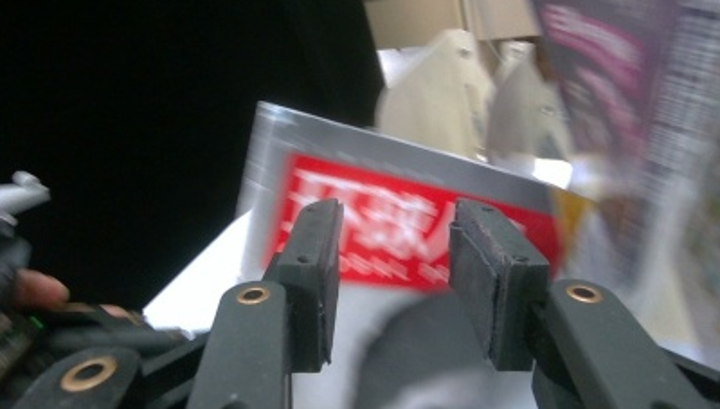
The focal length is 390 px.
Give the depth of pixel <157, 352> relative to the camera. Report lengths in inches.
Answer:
Estimated at 6.8 in.
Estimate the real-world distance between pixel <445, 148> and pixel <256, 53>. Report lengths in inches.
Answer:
Looks like 47.6 in.
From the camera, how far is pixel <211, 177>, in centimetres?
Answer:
It's roughly 132.9 cm from the lens.
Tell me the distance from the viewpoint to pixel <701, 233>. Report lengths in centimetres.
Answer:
Estimated at 25.7 cm.
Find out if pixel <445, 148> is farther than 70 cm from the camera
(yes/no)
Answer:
No.
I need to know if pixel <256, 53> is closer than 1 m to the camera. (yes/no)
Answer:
No.
